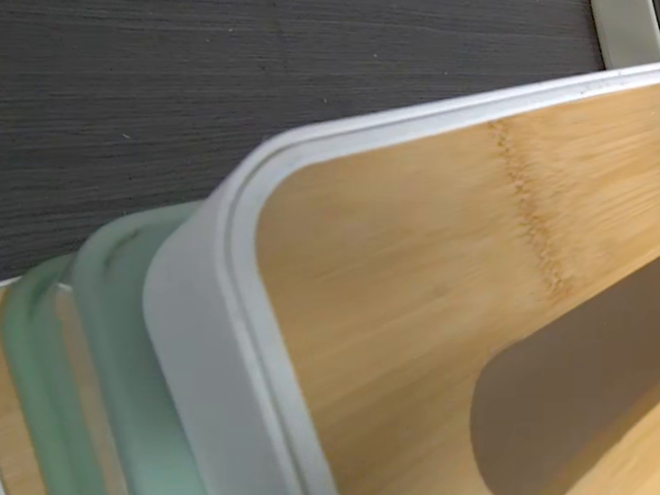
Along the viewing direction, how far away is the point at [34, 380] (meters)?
0.223 m
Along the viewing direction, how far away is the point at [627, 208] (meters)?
0.138 m
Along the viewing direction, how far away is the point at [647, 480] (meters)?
0.123 m
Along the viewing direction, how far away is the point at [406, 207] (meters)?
0.113 m
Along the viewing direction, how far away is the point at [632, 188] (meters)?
0.140 m
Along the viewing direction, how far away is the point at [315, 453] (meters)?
0.098 m
